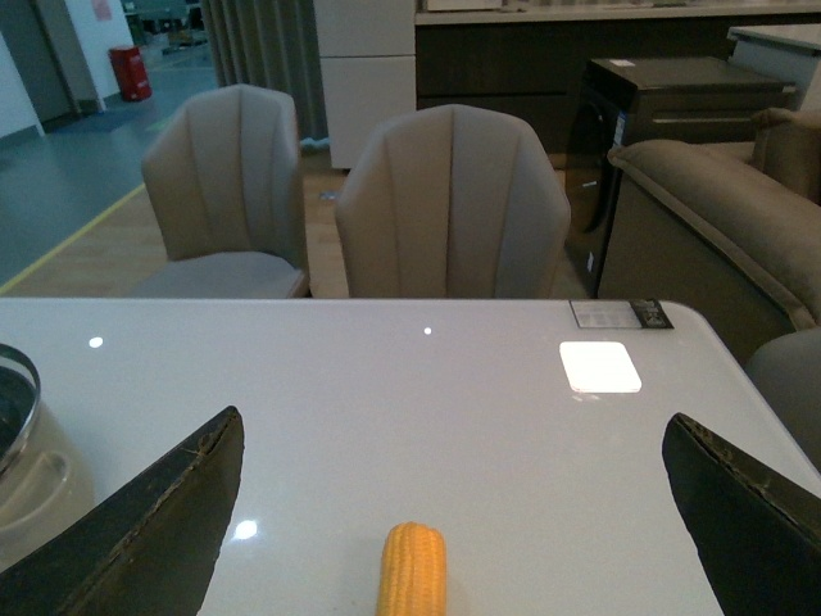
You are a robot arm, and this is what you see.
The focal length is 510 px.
The corn is at a depth of 0.375 m.
For the fingers to line up with the corn, the hand should shift 0.008 m to the left.
